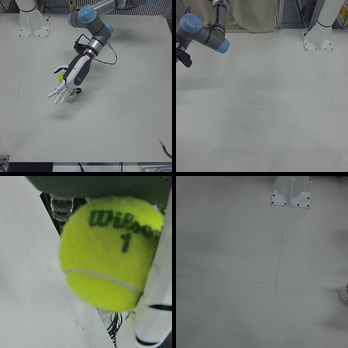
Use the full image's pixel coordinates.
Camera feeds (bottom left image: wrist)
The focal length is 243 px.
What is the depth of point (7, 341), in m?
0.411
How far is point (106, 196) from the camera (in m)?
0.097
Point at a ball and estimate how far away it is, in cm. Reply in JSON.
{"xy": [111, 253], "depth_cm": 9.6}
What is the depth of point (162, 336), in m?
0.104
